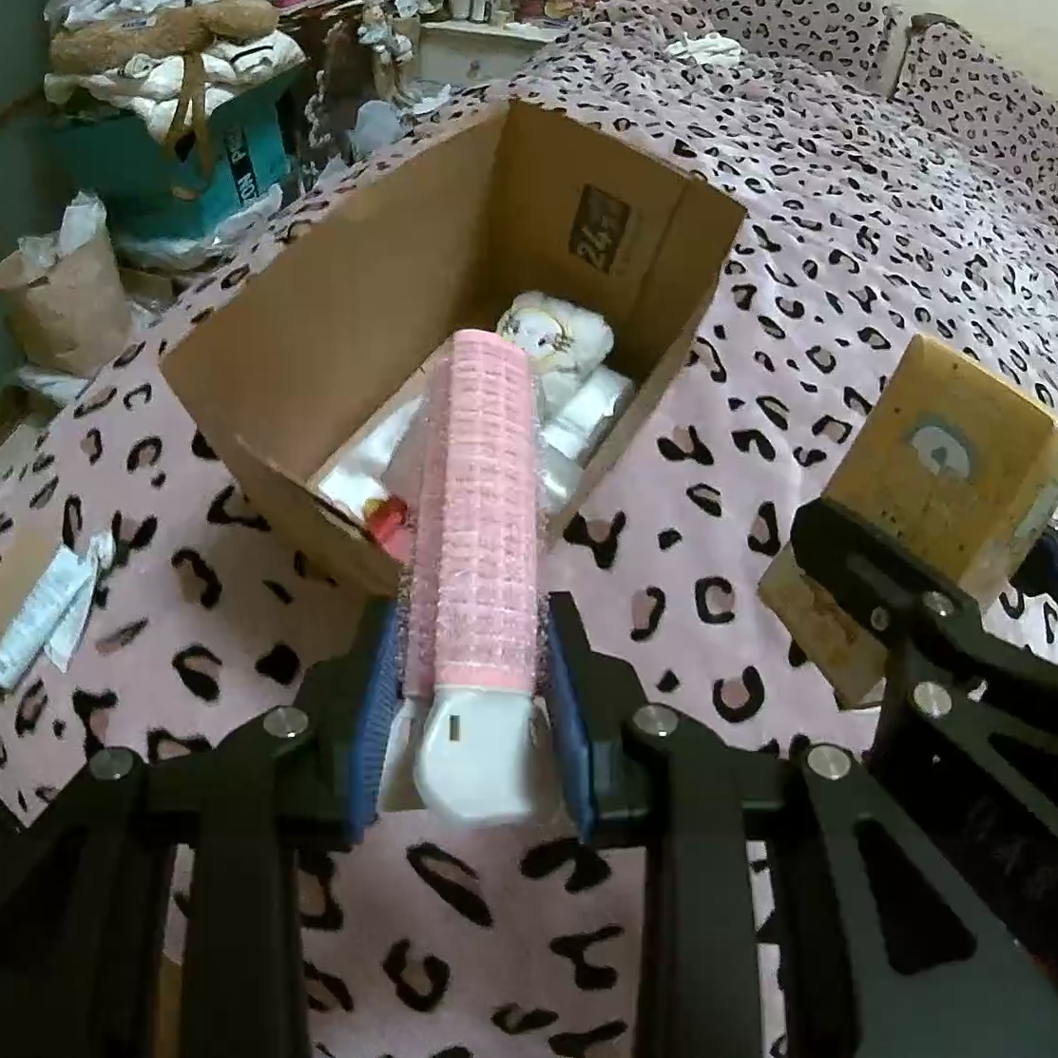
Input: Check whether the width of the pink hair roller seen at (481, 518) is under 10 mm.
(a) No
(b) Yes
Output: a
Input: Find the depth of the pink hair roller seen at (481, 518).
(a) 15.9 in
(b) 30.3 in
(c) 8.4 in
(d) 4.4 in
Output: d
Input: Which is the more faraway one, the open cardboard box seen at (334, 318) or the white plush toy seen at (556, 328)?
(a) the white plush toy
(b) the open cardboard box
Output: a
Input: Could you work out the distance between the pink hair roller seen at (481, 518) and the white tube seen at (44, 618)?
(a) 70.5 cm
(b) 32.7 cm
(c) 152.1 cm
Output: b
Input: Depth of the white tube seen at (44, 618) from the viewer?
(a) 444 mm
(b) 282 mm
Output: b
